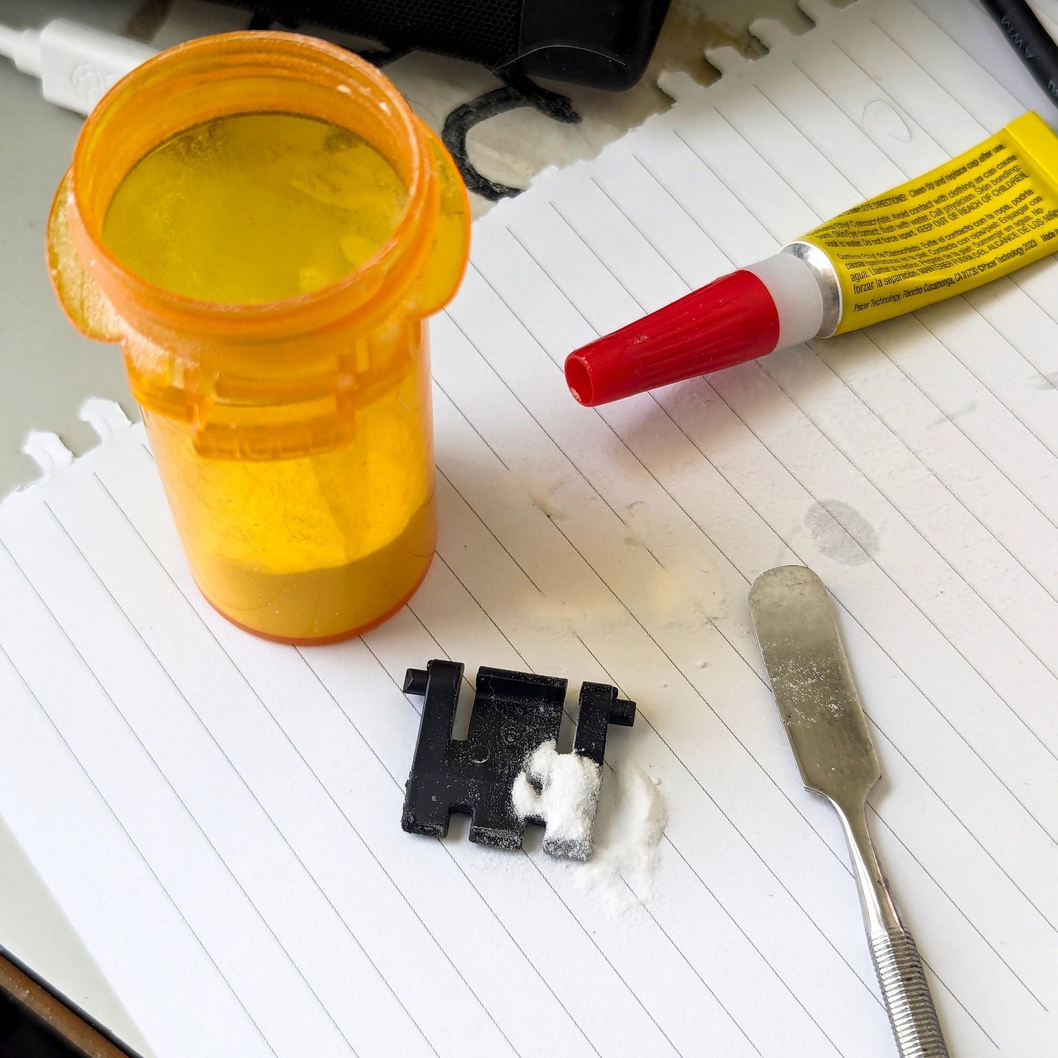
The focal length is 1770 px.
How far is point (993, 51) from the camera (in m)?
0.240
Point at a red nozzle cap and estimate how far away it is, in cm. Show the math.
Pixel: (678, 340)
Edge pixels: (568, 383), (773, 302)
Span in the image = √((773 − 568)² + (383 − 302)²) = 220 px
Actual span ≈ 2.6 cm
Depth = focal length × actual span ÷ span in the image = 1770 × 2.6 ÷ 220 = 20.9 cm
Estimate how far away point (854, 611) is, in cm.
20.0
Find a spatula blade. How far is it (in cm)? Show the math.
Pixel: (812, 682)
Edge pixels: (776, 568), (848, 801)
Span in the image = √((848 − 776)² + (801 − 568)²) = 244 px
Actual span ≈ 2.7 cm
Depth = focal length × actual span ÷ span in the image = 1770 × 2.7 ÷ 244 = 19.6 cm
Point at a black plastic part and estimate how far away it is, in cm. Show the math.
Pixel: (492, 744)
Edge pixels: (405, 796), (606, 684)
Span in the image = √((606 − 405)² + (796 − 684)²) = 230 px
Actual span ≈ 2.4 cm
Depth = focal length × actual span ÷ span in the image = 1770 × 2.4 ÷ 230 = 18.5 cm
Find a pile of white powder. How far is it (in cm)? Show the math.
Pixel: (595, 820)
Edge pixels: (532, 754), (653, 881)
Span in the image = √((653 − 532)² + (881 − 754)²) = 175 px
Actual span ≈ 1.8 cm
Depth = focal length × actual span ÷ span in the image = 1770 × 1.8 ÷ 175 = 18.2 cm
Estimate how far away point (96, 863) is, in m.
0.185
